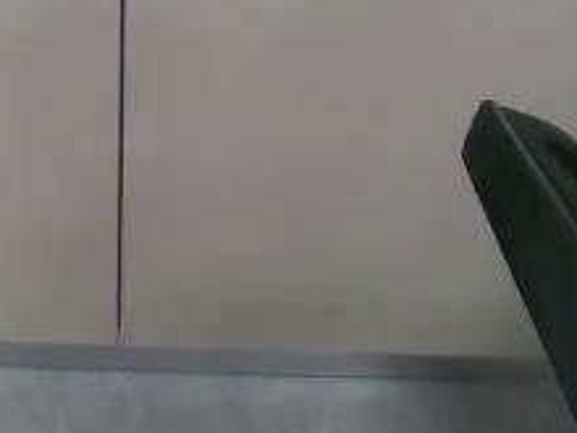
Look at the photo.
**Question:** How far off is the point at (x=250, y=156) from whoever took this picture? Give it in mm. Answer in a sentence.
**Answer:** From where the picture was taken, the point at (x=250, y=156) is about 583 millimeters away.

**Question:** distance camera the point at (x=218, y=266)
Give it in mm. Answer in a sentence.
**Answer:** Looking through the camera, the point at (x=218, y=266) is about 658 millimeters away.

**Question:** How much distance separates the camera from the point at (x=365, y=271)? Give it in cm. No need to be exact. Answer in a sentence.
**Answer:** In camera coordinates, the point at (x=365, y=271) has a depth of 68 centimeters.

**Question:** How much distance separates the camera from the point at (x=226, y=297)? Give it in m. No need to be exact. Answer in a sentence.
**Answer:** The point at (x=226, y=297) appears at a camera distance of 0.69 meters.

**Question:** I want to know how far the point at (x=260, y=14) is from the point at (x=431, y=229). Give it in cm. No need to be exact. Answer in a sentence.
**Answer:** The real-world distance between the point at (x=260, y=14) and the point at (x=431, y=229) is approximately 23 centimeters.

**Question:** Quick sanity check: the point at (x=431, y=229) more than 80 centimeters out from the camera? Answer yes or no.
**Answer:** No

